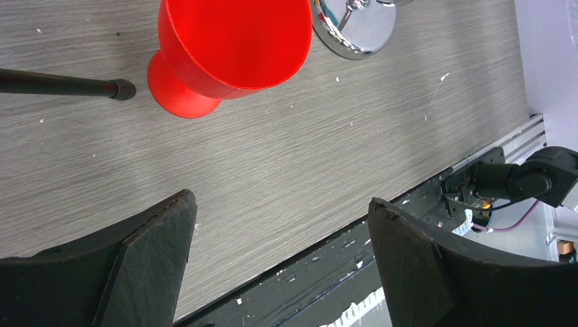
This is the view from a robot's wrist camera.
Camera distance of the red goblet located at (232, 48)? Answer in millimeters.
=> Its depth is about 224 millimeters.
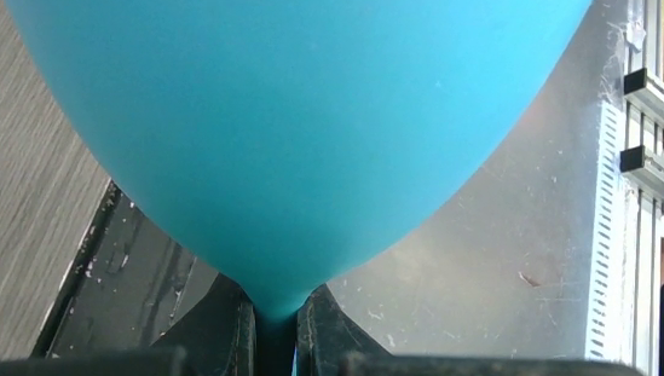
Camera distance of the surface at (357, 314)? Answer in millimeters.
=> Its depth is about 398 millimeters.
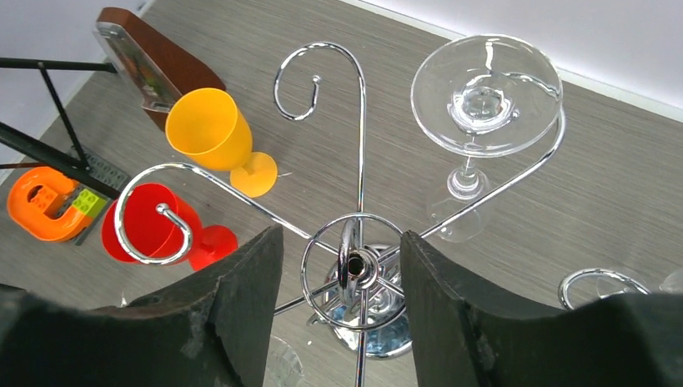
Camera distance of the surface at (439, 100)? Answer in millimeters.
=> Its depth is about 179 millimeters.
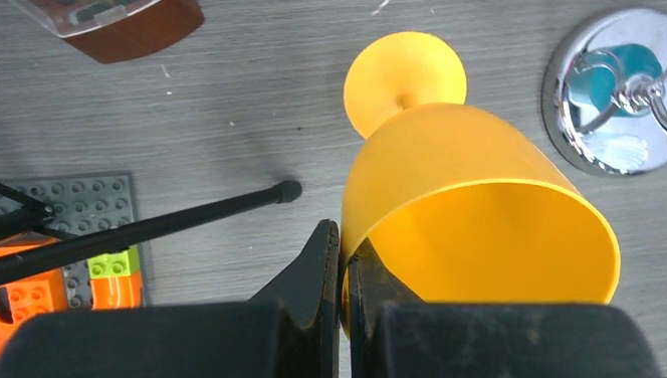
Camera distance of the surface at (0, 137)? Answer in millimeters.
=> Its depth is about 365 millimeters.
